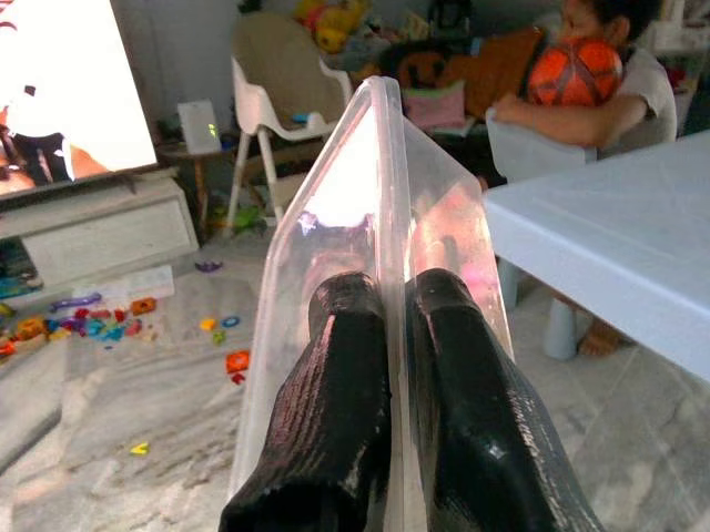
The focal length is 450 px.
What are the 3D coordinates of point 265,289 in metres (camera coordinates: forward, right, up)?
(0.197, -0.040, -0.012)

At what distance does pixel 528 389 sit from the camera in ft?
0.21

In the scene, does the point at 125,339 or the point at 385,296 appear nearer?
the point at 385,296

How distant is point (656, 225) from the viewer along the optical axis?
33.1cm

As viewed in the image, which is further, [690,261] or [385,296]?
[690,261]

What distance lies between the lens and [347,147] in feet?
0.50

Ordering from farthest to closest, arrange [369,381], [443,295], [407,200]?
[407,200] → [443,295] → [369,381]

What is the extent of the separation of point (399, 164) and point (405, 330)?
4.6 centimetres

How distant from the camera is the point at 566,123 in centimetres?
86.6

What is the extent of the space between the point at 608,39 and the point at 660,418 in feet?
2.74

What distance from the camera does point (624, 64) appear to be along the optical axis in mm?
944

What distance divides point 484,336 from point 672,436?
1181mm

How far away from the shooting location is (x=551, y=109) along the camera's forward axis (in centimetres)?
90.1

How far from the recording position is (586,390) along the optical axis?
3.522 ft

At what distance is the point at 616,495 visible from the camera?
0.87m

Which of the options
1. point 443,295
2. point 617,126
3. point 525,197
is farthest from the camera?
point 617,126

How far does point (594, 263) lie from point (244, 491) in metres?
0.30

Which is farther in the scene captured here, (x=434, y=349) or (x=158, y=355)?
(x=158, y=355)

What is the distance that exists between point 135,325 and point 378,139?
1481 mm

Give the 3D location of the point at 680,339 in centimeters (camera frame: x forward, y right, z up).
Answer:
(26.0, 18.8, -4.4)

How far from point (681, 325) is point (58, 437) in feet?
4.16

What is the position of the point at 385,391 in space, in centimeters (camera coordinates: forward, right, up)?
(6.2, 0.4, -1.8)

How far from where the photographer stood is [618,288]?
290 millimetres
